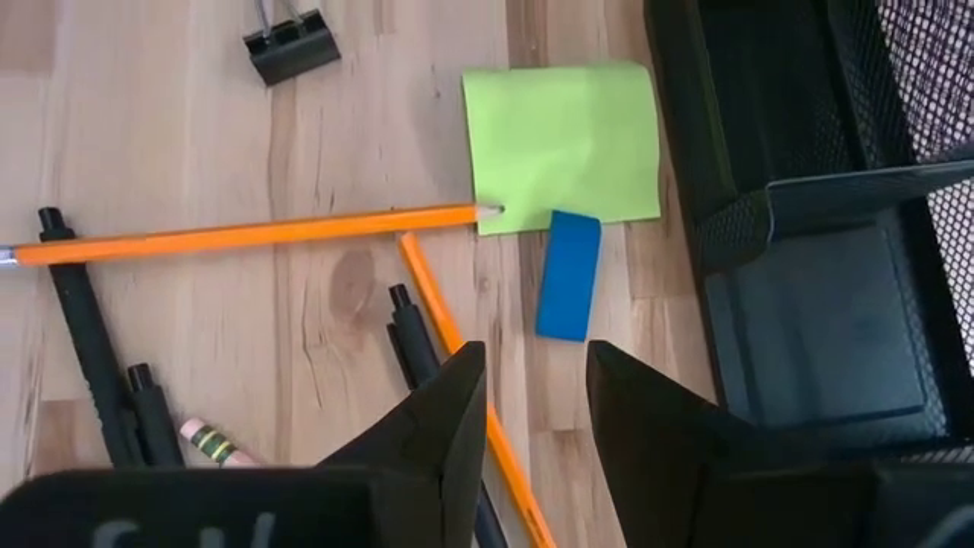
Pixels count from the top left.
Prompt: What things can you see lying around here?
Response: There are pencils, black pens, a binder clip, a green sticky note, a blue block and a black desk organizer on a wooden surface.

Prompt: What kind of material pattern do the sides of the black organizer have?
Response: Mesh

Prompt: i wonder if the small blue block located at (568,274) is wider than 10 mm
True or false?
Response: True

Prompt: Let me know the depth of the organizer located at (824,289). In millimetres, please. Just the number.
Response: 204

Prompt: Whats the length of the small blue block located at (568,274)
In millimetres, please. Just the number.
Response: 49

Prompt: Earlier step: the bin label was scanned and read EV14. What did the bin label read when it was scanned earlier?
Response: The bin label read EV14.

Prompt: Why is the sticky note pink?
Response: The sticky note isn't pink; it is light green.

